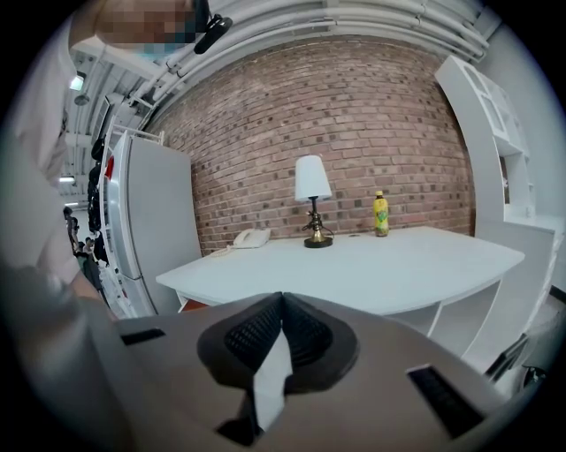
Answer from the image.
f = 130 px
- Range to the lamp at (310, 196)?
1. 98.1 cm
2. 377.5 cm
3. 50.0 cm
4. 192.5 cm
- 3
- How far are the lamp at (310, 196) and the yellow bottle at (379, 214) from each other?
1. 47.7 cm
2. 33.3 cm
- 2
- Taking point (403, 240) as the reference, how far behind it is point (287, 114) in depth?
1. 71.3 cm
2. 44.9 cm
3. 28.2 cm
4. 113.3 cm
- 3
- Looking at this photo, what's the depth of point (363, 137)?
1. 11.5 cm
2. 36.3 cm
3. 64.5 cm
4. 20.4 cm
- 3
